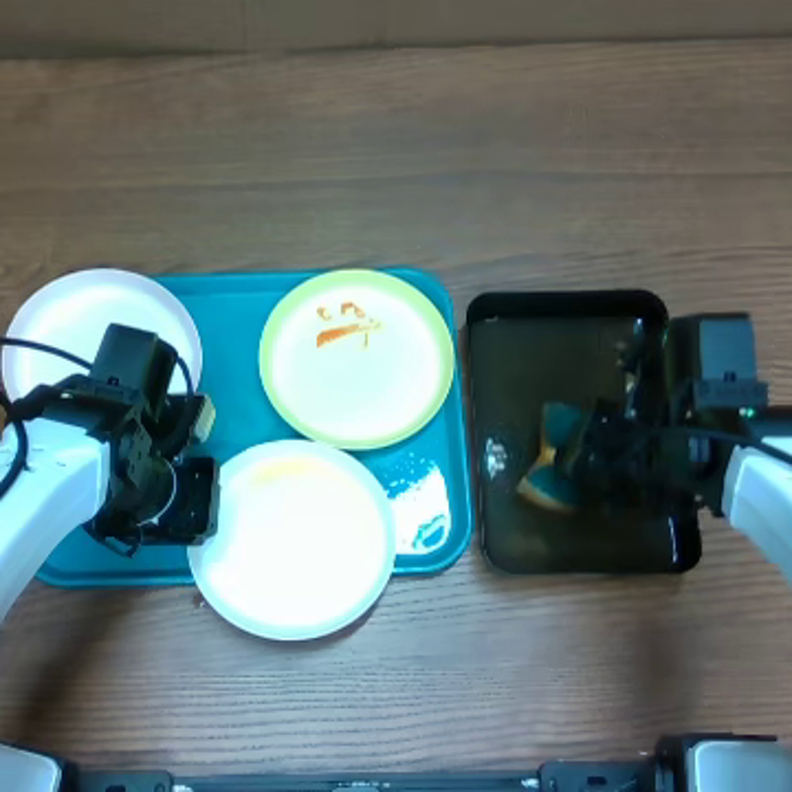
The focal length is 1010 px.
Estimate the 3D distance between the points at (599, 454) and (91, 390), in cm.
39.5
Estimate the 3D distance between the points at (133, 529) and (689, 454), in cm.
41.5
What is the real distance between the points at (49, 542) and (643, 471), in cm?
44.4
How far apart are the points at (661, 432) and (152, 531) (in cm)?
39.6
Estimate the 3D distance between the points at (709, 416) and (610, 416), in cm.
15.7
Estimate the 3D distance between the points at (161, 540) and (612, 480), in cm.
35.8
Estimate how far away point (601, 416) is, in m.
0.792
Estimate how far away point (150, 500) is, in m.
0.751
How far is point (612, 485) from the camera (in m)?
0.789
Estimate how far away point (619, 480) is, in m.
0.785
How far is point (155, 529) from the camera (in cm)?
78.7
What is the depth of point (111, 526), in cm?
80.5
